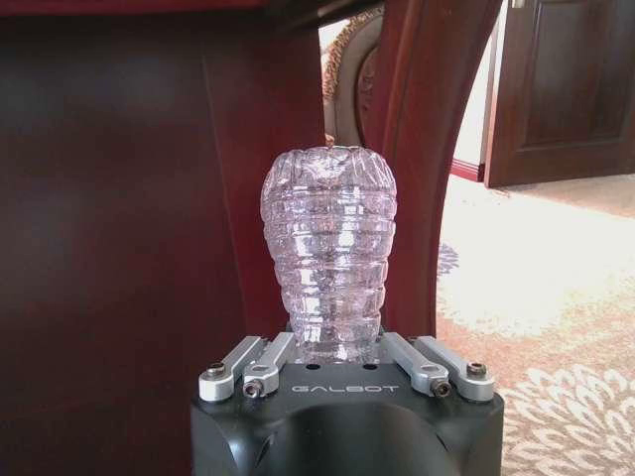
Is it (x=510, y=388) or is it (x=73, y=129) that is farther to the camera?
(x=510, y=388)

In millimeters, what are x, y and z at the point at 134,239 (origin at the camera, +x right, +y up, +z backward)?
(-286, -1, -620)

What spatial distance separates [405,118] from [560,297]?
959 mm

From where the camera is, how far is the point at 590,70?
5.528 feet

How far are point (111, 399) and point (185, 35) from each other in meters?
0.623

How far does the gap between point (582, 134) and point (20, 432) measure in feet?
7.342

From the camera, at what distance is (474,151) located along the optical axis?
1925 millimetres

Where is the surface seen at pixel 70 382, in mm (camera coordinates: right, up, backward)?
(-411, -244, -651)

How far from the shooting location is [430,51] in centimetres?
25.2

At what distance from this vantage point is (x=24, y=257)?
57.6cm

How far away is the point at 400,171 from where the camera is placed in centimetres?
30.9

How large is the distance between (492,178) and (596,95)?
1.852ft

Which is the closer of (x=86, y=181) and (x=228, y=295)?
(x=86, y=181)

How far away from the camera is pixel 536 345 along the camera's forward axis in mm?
850

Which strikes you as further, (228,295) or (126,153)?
(228,295)

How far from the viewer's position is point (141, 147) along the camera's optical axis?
1.899ft

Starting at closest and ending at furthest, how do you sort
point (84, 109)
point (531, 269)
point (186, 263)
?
point (84, 109)
point (186, 263)
point (531, 269)

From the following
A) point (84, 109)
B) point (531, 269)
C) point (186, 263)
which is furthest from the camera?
point (531, 269)

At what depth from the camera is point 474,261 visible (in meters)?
1.213

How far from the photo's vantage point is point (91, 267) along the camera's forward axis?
2.007ft

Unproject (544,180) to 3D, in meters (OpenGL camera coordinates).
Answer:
(1.113, 0.280, -1.852)

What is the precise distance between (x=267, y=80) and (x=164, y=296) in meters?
0.396

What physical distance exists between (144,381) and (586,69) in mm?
2056
